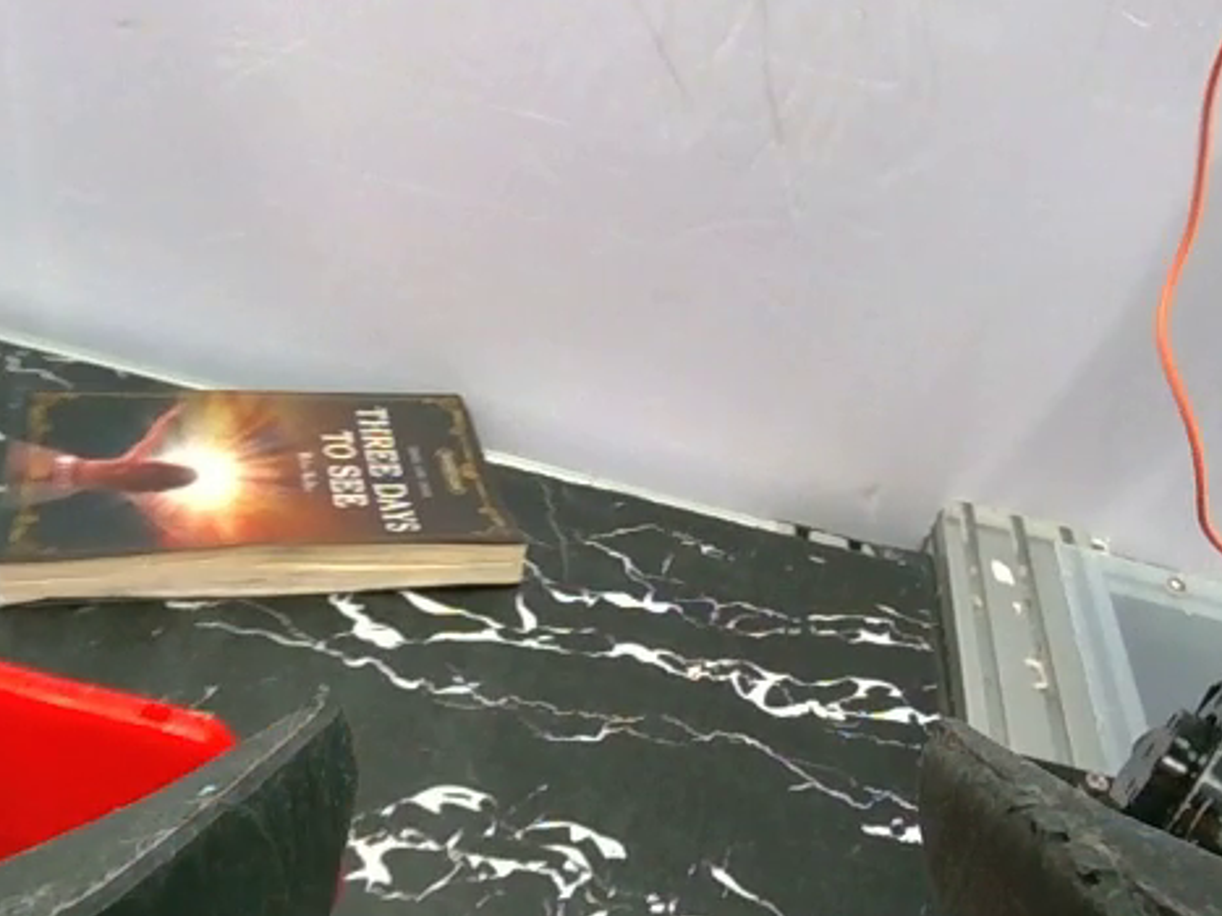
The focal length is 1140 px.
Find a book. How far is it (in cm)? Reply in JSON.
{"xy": [189, 493], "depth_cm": 48.6}
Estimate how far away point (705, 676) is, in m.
0.49
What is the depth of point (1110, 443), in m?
0.58
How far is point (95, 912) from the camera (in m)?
0.09
